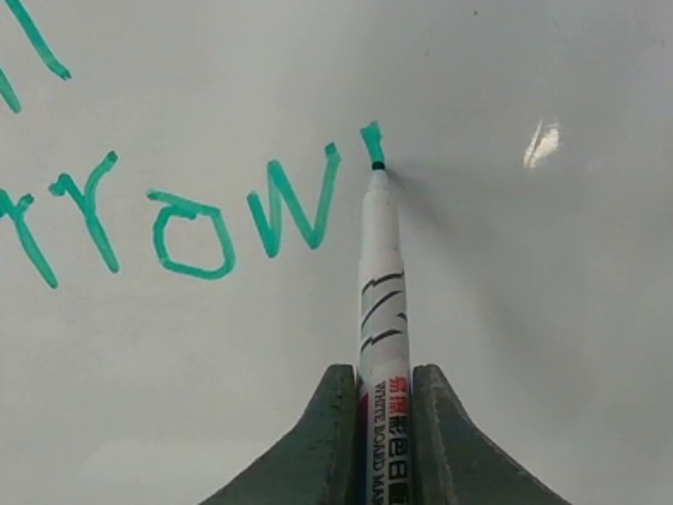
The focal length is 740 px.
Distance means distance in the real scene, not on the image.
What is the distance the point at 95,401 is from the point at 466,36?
0.568 ft

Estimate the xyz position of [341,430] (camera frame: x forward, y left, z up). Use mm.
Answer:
(105, -1, -26)

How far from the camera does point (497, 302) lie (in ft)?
0.67

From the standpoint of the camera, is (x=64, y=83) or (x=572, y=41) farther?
(x=64, y=83)

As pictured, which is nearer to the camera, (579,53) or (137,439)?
(579,53)

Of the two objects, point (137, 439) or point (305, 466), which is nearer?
point (305, 466)

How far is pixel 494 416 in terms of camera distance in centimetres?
23.6

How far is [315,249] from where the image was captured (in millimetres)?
202

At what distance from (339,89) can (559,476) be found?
0.16 m

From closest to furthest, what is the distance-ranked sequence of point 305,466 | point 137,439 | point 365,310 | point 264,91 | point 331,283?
point 305,466
point 365,310
point 264,91
point 331,283
point 137,439

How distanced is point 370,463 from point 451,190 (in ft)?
0.30

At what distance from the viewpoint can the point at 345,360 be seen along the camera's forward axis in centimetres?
22.7

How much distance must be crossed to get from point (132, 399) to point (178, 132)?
10.6cm

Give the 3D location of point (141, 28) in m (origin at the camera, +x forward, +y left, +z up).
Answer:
(0.171, 0.043, 0.050)

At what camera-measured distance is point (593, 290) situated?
19.8cm

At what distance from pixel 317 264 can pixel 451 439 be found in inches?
4.29

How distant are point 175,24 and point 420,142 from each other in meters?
0.06

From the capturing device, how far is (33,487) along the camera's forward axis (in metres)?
0.29

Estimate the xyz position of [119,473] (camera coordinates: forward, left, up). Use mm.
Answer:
(277, 80, -82)

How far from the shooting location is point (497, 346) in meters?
0.22

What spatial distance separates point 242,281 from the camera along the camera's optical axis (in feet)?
0.70

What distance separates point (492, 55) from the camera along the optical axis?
0.531ft

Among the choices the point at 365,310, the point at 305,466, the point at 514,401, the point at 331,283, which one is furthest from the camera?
the point at 514,401
